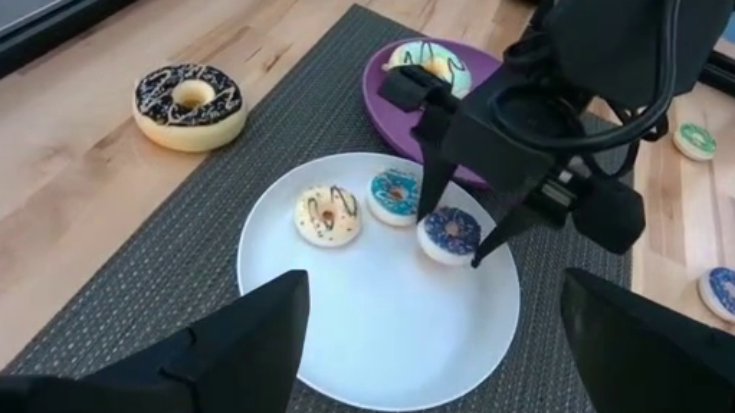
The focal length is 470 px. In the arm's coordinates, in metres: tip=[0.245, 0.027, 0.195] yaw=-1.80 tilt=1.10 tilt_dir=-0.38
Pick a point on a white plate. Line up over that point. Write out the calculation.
White plate: at (364, 308)
Spot straight below the gripper: below the image
Error right in the image ~ 0.022 m
Error up in the image ~ 0.104 m
Image right, in the arm's axes = (cos(yaw), sin(yaw)) = (cos(-1.80), sin(-1.80)) = (-0.227, -0.974)
Image up, in the arm's axes = (-sin(yaw), cos(yaw)) = (0.974, -0.227)
Move = error right * image right + error up * image up = 0.022 * (-0.227, -0.974) + 0.104 * (0.974, -0.227) = (0.096, -0.045) m
New position = tip + move = (0.245, 0.027) + (0.096, -0.045) = (0.341, -0.018) m
Length of the move = sqrt(0.096**2 + (-0.045)**2) = 0.106 m
Lined up before the move (within 0.02 m)? 0.106 >= 0.02, so no
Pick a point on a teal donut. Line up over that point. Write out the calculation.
Teal donut: at (396, 194)
Spot straight below the gripper: below the image
Error right in the image ~ 0.037 m
Error up in the image ~ 0.192 m
Image right, in the arm's axes = (cos(yaw), sin(yaw)) = (cos(-1.80), sin(-1.80)) = (-0.227, -0.974)
Image up, in the arm's axes = (-sin(yaw), cos(yaw)) = (0.974, -0.227)
Move = error right * image right + error up * image up = 0.037 * (-0.227, -0.974) + 0.192 * (0.974, -0.227) = (0.179, -0.080) m
New position = tip + move = (0.245, 0.027) + (0.179, -0.080) = (0.424, -0.053) m
Length of the move = sqrt(0.179**2 + (-0.080)**2) = 0.196 m
Lined up before the move (within 0.02 m)? 0.196 >= 0.02, so no
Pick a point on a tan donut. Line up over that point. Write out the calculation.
Tan donut: at (327, 216)
Spot straight below the gripper: below the image
Error right in the image ~ -0.013 m
Error up in the image ~ 0.161 m
Image right, in the arm's axes = (cos(yaw), sin(yaw)) = (cos(-1.80), sin(-1.80)) = (-0.227, -0.974)
Image up, in the arm's axes = (-sin(yaw), cos(yaw)) = (0.974, -0.227)
Move = error right * image right + error up * image up = -0.013 * (-0.227, -0.974) + 0.161 * (0.974, -0.227) = (0.160, -0.024) m
New position = tip + move = (0.245, 0.027) + (0.160, -0.024) = (0.405, 0.003) m
Length of the move = sqrt(0.160**2 + (-0.024)**2) = 0.162 m
Lined up before the move (within 0.02 m)? 0.162 >= 0.02, so no
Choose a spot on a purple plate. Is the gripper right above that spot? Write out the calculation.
Purple plate: at (396, 124)
Spot straight below the gripper: below the image
Error right in the image ~ 0.039 m
Error up in the image ~ 0.286 m
Image right, in the arm's axes = (cos(yaw), sin(yaw)) = (cos(-1.80), sin(-1.80)) = (-0.227, -0.974)
Image up, in the arm's axes = (-sin(yaw), cos(yaw)) = (0.974, -0.227)
Move = error right * image right + error up * image up = 0.039 * (-0.227, -0.974) + 0.286 * (0.974, -0.227) = (0.270, -0.103) m
New position = tip + move = (0.245, 0.027) + (0.270, -0.103) = (0.515, -0.076) m
Length of the move = sqrt(0.270**2 + (-0.103)**2) = 0.289 m
Lined up (within 0.02 m)? 0.289 >= 0.02, so no
